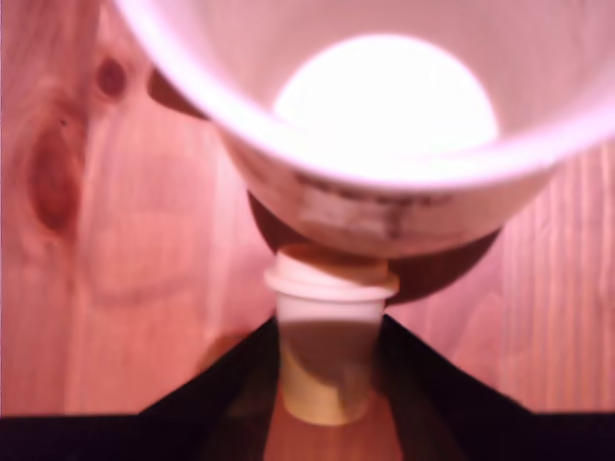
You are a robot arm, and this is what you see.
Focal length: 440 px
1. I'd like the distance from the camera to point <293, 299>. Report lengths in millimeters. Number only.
109
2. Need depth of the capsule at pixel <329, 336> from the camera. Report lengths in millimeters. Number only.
109
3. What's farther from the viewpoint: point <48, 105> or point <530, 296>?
point <48, 105>
